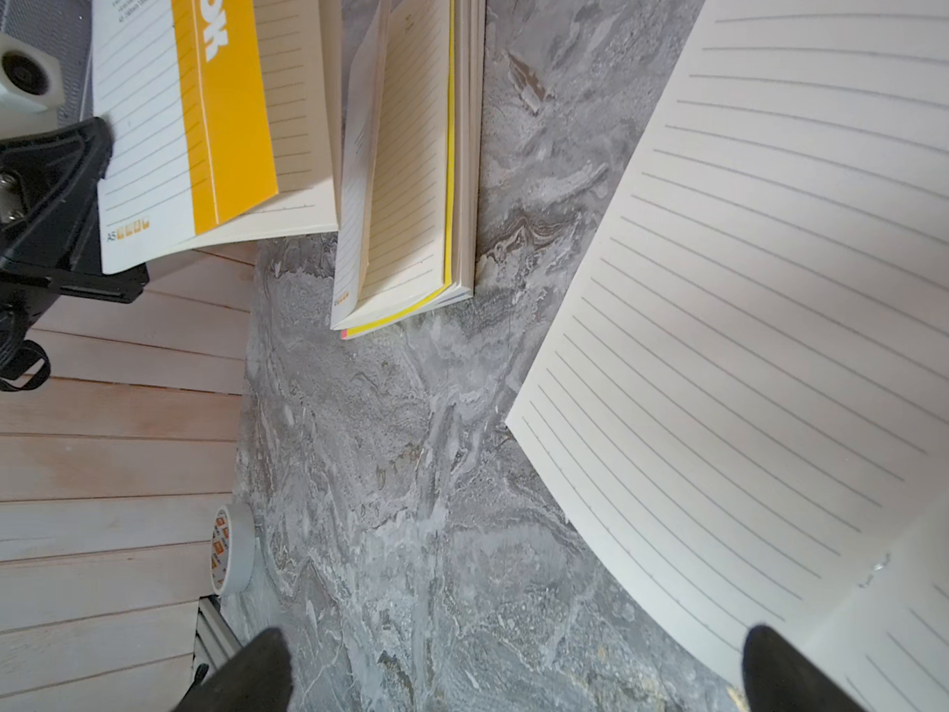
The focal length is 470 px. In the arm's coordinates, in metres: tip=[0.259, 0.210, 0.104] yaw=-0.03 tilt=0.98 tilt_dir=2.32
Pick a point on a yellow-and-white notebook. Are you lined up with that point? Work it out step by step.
Yellow-and-white notebook: at (214, 54)
Where the gripper would land, going straight down: (724, 584)
Gap right in the picture ≈ -0.143 m
Gap up in the picture ≈ 0.200 m
Picture right, in the arm's axes = (cos(yaw), sin(yaw)) = (cos(-0.03), sin(-0.03)) = (1.000, -0.030)
Picture up, in the arm's axes = (-sin(yaw), cos(yaw)) = (0.030, 1.000)
Move = gap right × picture right + gap up × picture up = -0.143 × (1.000, -0.030) + 0.200 × (0.030, 1.000) = (-0.137, 0.204) m
Target = tip + move = (0.259, 0.210) + (-0.137, 0.204) = (0.122, 0.414) m
Length of the move = √((-0.137)² + 0.204²) = 0.246 m
Lined up (within 0.02 m)? 0.246 ≥ 0.02, so no
